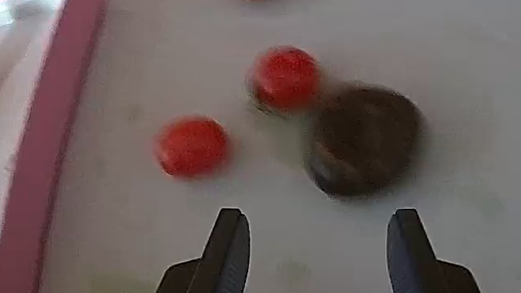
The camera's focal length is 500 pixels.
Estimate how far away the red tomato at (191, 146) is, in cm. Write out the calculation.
True size ~ 2.5 cm
Opposite edges: (185, 118), (198, 176)
Size in the image = sqrt((198 - 185)**2 + (176 - 118)**2) = 59 px
Depth = focal length * true size / size in the image = 500 * 2.5 / 59 = 21.2 cm
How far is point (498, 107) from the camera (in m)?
0.183
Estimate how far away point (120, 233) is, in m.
0.210
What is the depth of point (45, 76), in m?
0.232
